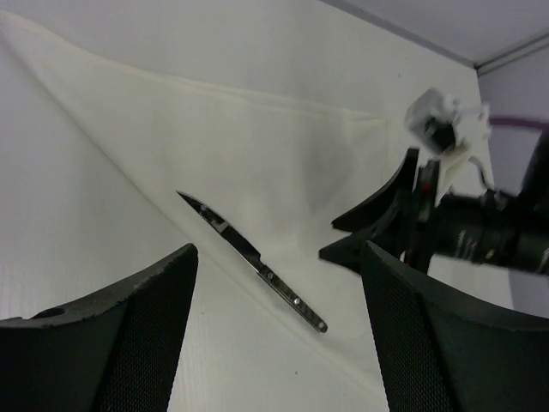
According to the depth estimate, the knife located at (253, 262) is 36.5cm from the camera.
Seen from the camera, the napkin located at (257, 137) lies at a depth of 39.2cm.
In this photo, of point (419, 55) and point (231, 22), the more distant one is point (419, 55).
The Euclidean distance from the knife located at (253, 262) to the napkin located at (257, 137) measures 14.3cm.
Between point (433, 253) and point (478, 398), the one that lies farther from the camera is point (433, 253).
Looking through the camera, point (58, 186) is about 27.7cm away.
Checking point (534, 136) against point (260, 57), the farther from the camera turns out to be point (534, 136).
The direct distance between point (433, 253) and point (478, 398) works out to 23.2cm.
